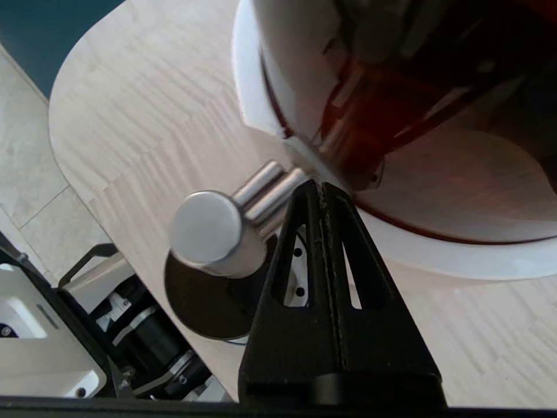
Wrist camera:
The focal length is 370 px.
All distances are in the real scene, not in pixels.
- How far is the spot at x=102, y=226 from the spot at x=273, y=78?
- 332 millimeters
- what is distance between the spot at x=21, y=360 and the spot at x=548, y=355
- 475 millimeters
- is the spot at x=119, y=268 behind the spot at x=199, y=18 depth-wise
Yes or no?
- Yes
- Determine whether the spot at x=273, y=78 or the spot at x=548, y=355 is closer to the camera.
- The spot at x=273, y=78
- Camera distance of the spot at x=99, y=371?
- 437 millimeters
